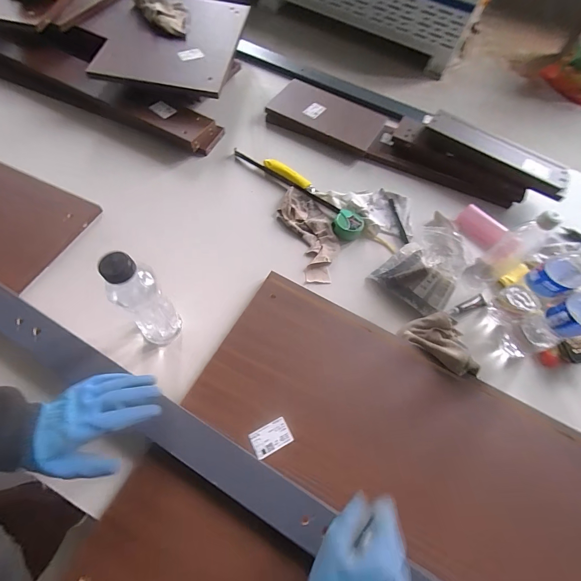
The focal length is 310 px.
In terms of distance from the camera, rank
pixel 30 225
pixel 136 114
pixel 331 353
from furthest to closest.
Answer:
pixel 136 114 > pixel 30 225 > pixel 331 353

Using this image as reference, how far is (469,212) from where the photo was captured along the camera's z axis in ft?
2.515

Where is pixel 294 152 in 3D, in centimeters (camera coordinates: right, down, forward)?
(1.2, -39.1, 88.6)

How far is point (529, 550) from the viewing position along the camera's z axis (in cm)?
46.2

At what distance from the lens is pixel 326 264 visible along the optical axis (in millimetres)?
677

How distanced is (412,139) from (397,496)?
32.65 inches

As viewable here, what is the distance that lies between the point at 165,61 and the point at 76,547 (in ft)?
3.338

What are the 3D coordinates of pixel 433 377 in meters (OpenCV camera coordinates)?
(0.257, 0.156, 0.562)

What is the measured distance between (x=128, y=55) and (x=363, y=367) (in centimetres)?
97.4

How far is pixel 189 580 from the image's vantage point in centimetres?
41.6

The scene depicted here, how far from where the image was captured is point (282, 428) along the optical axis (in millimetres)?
506

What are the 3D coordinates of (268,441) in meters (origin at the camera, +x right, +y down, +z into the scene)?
(-0.035, 0.238, 0.495)

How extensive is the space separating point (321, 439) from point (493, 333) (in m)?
0.428

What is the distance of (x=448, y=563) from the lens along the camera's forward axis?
44.2cm

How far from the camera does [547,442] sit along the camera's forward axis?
1.750 feet

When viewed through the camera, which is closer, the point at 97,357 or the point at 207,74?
the point at 97,357

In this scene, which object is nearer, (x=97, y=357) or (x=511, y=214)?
(x=97, y=357)

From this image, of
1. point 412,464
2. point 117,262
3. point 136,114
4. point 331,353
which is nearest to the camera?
point 117,262

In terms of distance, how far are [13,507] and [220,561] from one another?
28.0 centimetres

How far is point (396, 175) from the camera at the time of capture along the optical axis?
0.873 m

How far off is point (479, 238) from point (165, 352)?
0.756 meters

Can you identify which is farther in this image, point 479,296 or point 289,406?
point 479,296

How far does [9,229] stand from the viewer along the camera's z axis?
0.661 metres
